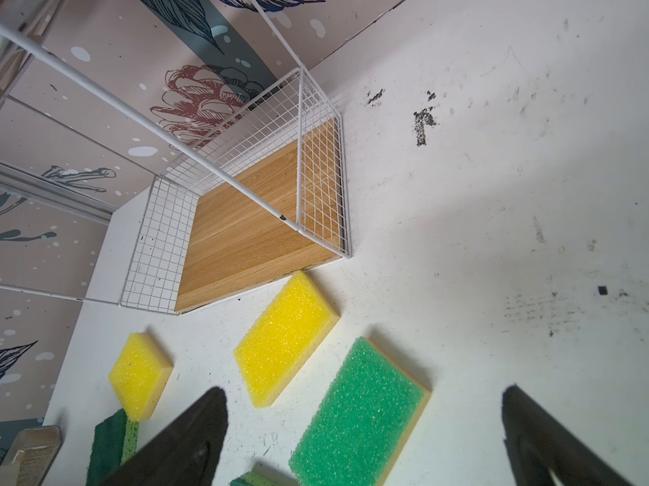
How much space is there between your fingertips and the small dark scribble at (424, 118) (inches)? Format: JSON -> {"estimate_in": 11.2}
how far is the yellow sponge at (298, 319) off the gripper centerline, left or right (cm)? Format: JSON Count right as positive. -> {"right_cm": -6.3}
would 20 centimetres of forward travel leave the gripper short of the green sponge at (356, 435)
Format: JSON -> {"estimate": false}
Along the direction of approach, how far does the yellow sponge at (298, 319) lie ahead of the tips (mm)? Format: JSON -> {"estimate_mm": 154}
